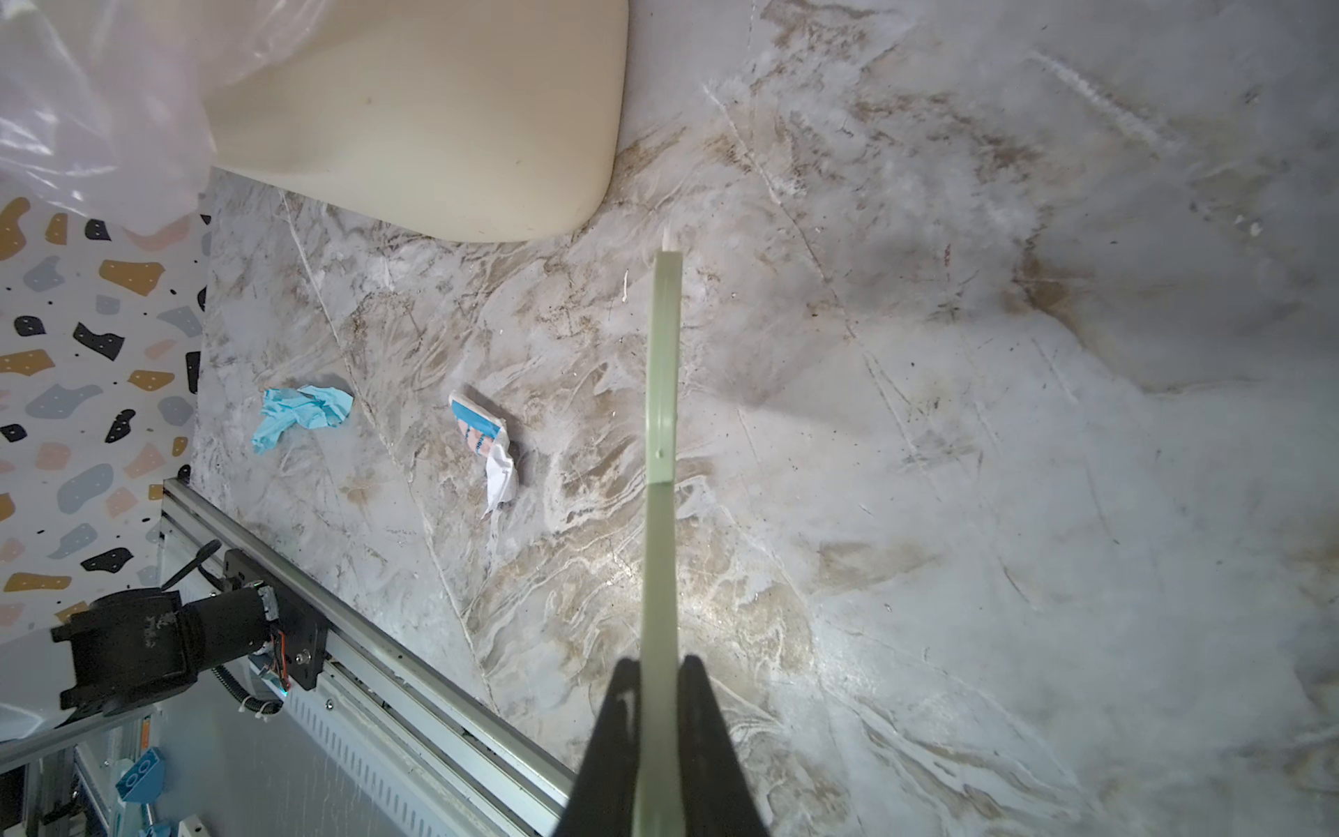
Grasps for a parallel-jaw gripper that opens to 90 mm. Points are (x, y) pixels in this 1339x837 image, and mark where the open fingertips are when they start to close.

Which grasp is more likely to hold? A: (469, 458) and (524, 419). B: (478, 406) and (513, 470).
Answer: A

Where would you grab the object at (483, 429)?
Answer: [[471, 454], [523, 425]]

